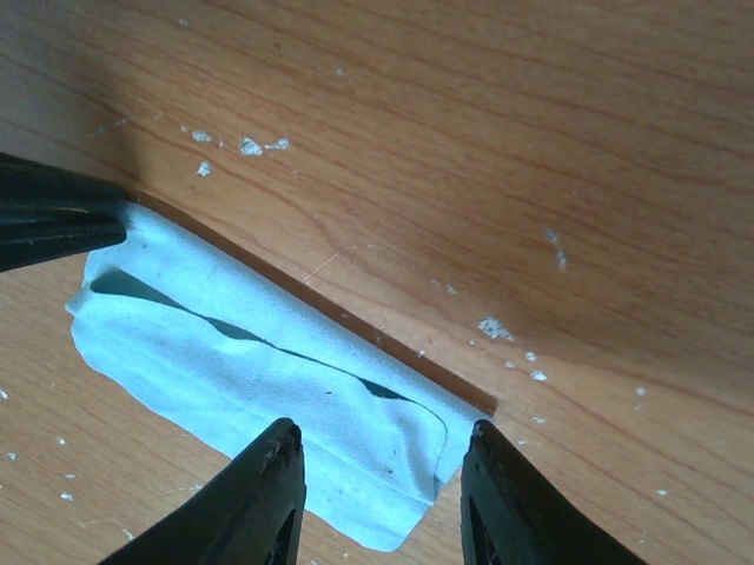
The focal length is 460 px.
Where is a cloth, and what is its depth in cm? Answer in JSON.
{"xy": [220, 352], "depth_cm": 14.5}
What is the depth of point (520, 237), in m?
0.112
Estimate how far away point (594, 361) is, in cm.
11.4
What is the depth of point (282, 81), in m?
0.119
